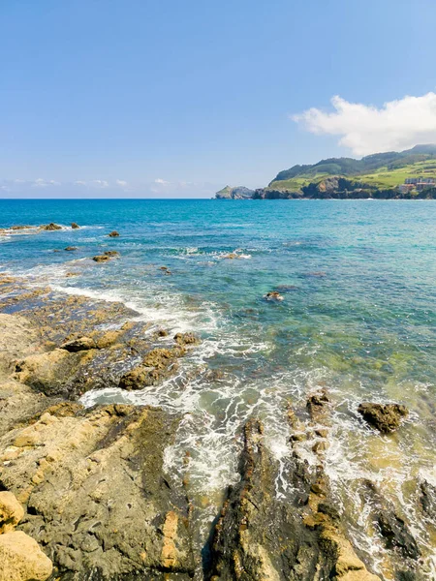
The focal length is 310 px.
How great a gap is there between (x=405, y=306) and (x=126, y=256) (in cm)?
4266

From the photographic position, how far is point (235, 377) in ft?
59.6

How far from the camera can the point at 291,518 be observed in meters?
9.50

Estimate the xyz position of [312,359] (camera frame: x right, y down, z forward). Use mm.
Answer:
(6008, 4406, 19828)

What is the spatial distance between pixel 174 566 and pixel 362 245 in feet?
201

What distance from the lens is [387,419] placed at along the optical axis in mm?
14133

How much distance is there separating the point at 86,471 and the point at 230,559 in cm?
540

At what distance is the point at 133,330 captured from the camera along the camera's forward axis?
2412cm

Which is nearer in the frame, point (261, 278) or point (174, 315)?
point (174, 315)

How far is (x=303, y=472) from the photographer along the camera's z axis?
11.6 metres

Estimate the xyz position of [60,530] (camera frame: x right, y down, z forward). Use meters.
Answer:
(-4.47, 6.81, 8.86)

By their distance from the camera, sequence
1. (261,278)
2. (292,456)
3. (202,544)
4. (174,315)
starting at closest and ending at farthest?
(202,544)
(292,456)
(174,315)
(261,278)

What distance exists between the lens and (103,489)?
33.0ft

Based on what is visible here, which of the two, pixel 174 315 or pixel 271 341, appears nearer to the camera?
pixel 271 341

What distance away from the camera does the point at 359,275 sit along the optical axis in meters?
38.4

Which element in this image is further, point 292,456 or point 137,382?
point 137,382

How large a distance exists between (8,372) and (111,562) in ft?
44.8

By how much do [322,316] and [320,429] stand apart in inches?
540

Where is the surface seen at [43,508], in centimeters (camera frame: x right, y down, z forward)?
(-521, 650, 928)

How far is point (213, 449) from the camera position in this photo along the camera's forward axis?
12812 millimetres

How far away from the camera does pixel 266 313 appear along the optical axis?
1073 inches

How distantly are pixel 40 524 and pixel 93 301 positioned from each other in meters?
23.3

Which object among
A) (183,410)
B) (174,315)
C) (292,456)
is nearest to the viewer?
(292,456)
